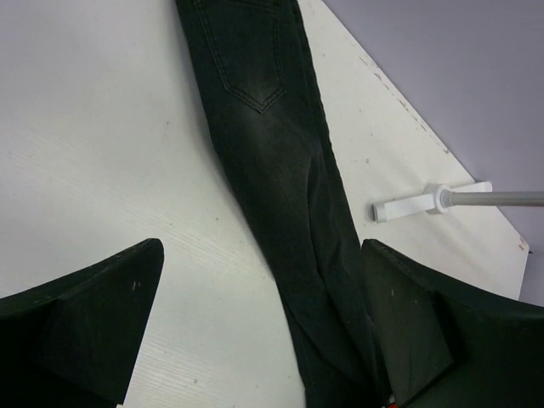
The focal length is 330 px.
Input: Does the spot at pixel (172, 162) or the spot at pixel (24, 124) sit farther from the camera?
Options: the spot at pixel (172, 162) | the spot at pixel (24, 124)
Output: the spot at pixel (172, 162)
Input: The spot at pixel (457, 19) closer than 20 cm to the lens?
Options: No | Yes
Output: No
Input: Does the spot at pixel (501, 210) sit beyond the 160 cm mark from the camera?
Options: Yes | No
Output: No
Input: The spot at pixel (451, 53): how much farther than the spot at pixel (87, 348)?
Options: 39.3 cm | 104.3 cm | 64.0 cm
Output: 39.3 cm
Input: How far is the spot at pixel (87, 348) away from the spot at pixel (24, 124)?
Options: 14.7 cm | 7.2 cm | 30.1 cm | 61.6 cm
Output: 30.1 cm
Input: how far away is the spot at pixel (83, 127) from the camera in this shot
Options: 61.5 cm | 32.7 cm
Output: 32.7 cm
